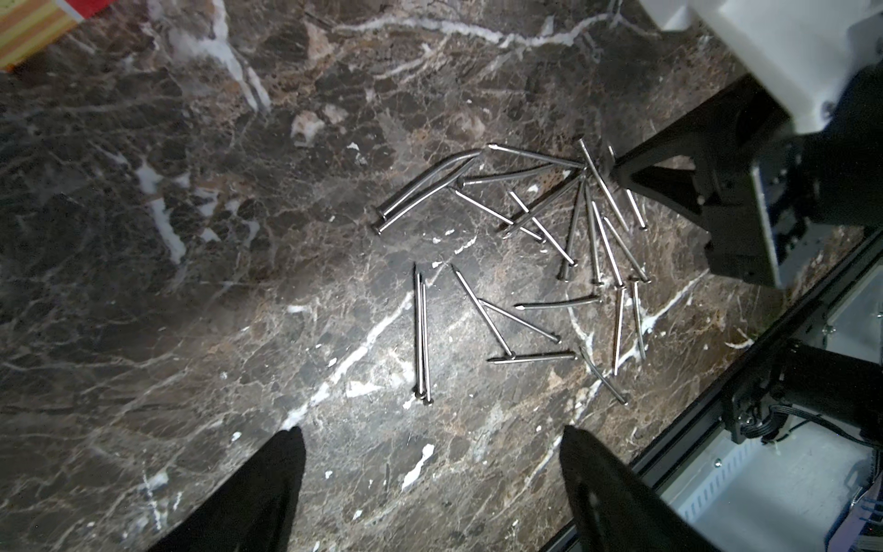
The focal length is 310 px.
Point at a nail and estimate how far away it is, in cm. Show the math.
Position in the image: (455, 269)
Edge pixels: (451, 264), (511, 357)
Apparent size = √((511 - 451)² + (357 - 264)²) = 111 px
True size ≈ 7.3 cm
Distance from the camera = focal length · true size / apparent size = 310 · 7.3 / 111 = 20.4 cm
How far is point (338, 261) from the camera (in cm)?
16.1
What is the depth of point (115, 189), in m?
0.124
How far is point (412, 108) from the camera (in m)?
0.165
